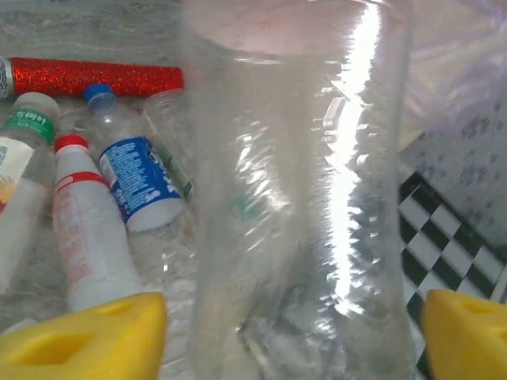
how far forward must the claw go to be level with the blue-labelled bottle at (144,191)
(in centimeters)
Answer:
22.4 cm.
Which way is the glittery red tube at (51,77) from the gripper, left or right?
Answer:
Left.
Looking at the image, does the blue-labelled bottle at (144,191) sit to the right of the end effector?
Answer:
No.
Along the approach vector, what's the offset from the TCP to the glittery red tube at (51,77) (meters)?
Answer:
0.328 m.
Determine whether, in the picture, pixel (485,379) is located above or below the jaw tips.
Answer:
Below.
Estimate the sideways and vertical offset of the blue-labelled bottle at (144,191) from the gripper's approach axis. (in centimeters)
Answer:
13.4 cm to the left / 8.7 cm down.
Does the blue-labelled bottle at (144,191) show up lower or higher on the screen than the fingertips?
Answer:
Higher.
